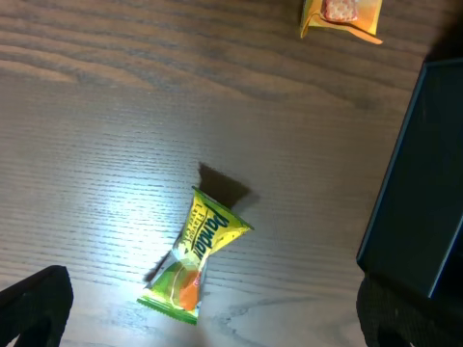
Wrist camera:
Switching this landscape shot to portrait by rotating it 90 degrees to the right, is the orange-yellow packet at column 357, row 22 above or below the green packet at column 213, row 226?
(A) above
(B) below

(B) below

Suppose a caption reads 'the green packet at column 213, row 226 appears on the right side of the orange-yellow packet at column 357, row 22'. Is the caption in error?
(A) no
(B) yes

(B) yes

